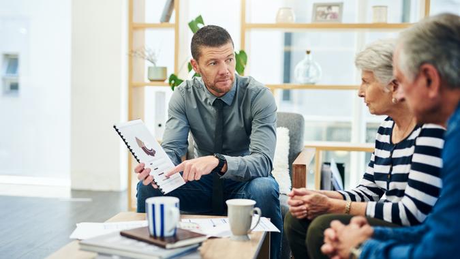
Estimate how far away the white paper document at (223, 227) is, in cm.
172.3
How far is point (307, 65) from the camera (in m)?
3.861
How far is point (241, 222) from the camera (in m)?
1.574
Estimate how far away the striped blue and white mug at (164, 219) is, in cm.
142.0
